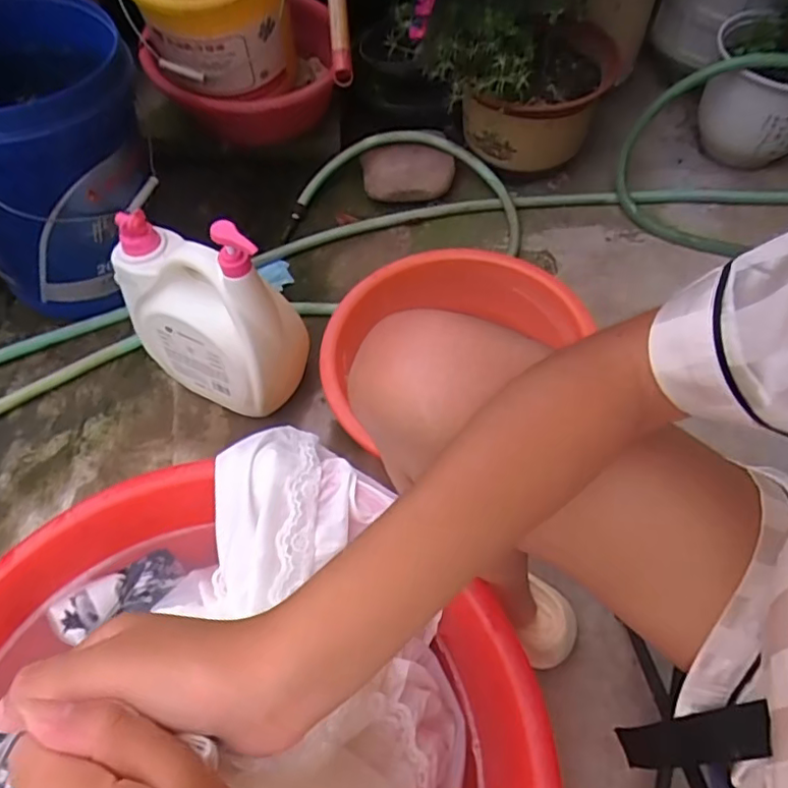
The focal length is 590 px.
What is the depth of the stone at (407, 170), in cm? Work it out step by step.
Endpoints: (362, 175), (455, 171)
Physical size ≈ 17.2 cm
Size in pixels = sqrt((455 - 362)^2 + (175 - 171)^2) = 93 px
Depth = focal length * physical size / size in pixels = 590 * 17.2 / 93 = 109.1 cm
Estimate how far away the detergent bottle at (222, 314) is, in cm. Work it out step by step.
Endpoints: (138, 210), (268, 415)
Physical size ≈ 32.1 cm
Size in pixels = sqrt((268 - 138)^2 + (415 - 210)^2) = 243 px
Depth = focal length * physical size / size in pixels = 590 * 32.1 / 243 = 77.9 cm
